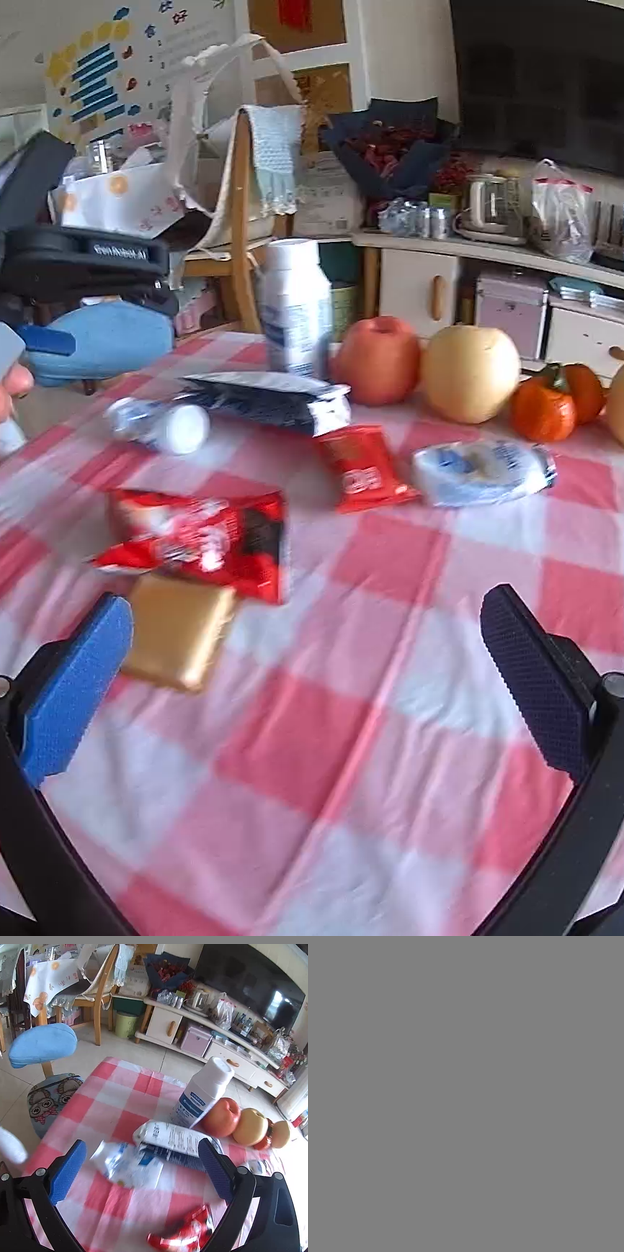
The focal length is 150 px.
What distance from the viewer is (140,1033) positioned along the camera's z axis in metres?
1.20

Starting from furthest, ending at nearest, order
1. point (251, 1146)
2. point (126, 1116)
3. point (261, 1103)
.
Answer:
1. point (261, 1103)
2. point (251, 1146)
3. point (126, 1116)

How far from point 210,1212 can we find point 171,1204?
6.9 cm

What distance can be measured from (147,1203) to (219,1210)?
0.12 m

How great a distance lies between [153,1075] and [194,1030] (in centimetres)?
93.8

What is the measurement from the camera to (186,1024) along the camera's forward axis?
1.10 meters

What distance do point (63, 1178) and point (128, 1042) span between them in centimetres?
134.6

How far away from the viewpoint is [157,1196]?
166 mm

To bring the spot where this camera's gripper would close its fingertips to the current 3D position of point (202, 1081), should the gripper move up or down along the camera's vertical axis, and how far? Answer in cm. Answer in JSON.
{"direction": "up", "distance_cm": 6.0}

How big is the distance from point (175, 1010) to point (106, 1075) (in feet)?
3.22

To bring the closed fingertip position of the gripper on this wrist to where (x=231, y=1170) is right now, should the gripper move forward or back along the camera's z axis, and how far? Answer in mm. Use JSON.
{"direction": "back", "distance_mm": 61}

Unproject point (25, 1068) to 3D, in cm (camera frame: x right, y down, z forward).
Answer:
(-94.4, -23.1, 75.6)

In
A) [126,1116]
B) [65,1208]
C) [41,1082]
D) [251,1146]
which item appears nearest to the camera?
[65,1208]

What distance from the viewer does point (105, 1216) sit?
5.06 inches

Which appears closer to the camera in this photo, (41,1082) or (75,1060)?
(41,1082)

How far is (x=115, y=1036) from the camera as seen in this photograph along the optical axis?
51.23 inches

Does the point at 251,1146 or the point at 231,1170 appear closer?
the point at 231,1170

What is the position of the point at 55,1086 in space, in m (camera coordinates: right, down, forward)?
(-0.361, -0.043, 0.446)

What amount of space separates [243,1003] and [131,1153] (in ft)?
5.06

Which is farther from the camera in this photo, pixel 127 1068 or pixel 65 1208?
pixel 127 1068

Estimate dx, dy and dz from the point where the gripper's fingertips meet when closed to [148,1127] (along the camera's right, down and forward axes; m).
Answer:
(0.002, 0.004, 0.071)

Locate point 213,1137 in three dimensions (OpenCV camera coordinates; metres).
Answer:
(0.117, 0.075, 0.260)

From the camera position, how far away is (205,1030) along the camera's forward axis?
3.573ft

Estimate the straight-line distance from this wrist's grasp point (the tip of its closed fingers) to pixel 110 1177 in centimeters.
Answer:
7.7

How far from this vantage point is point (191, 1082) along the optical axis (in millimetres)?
201

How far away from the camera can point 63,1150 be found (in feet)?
0.55
